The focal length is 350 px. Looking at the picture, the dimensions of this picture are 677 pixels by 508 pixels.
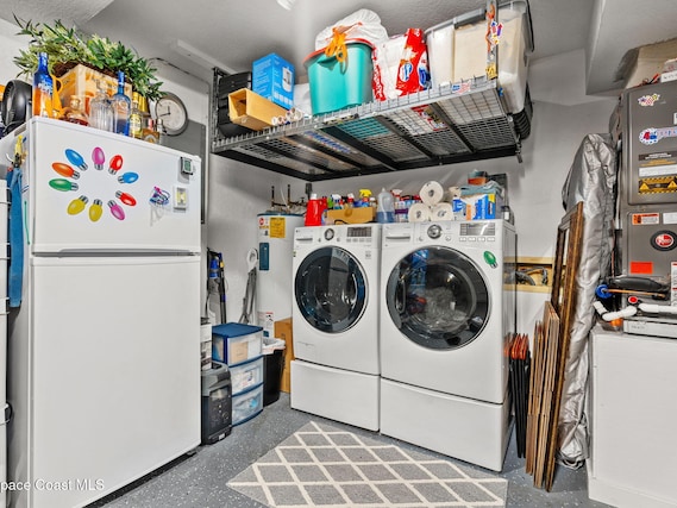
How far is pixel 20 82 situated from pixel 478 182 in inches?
101

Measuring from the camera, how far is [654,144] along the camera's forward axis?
1.78 m

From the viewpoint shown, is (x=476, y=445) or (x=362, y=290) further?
(x=362, y=290)

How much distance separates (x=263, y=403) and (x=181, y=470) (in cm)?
85

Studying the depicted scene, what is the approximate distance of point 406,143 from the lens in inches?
101

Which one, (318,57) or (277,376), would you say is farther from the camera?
(277,376)

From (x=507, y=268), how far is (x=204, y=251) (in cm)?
227

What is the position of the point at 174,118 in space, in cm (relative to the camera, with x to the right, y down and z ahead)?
(-127, -105, 265)

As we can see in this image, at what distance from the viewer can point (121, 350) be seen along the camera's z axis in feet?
5.34

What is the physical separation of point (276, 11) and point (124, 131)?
120 centimetres

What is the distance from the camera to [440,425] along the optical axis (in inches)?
82.4

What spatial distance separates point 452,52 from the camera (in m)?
1.86

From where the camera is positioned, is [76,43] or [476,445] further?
[476,445]

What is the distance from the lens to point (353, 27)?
2.05 meters

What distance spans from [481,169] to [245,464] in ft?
8.62

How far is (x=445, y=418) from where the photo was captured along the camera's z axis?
208 cm

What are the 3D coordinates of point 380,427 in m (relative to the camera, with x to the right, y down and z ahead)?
(0.27, 1.14, 2.32)

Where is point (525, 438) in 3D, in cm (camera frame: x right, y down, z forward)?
(111, 110, 215)

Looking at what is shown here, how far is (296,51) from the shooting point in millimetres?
2586

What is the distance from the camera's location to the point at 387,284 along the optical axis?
230 centimetres

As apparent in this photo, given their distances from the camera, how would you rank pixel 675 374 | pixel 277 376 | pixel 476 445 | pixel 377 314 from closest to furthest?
1. pixel 675 374
2. pixel 476 445
3. pixel 377 314
4. pixel 277 376

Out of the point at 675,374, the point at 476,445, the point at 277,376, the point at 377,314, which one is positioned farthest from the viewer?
the point at 277,376

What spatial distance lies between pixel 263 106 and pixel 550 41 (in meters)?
1.97
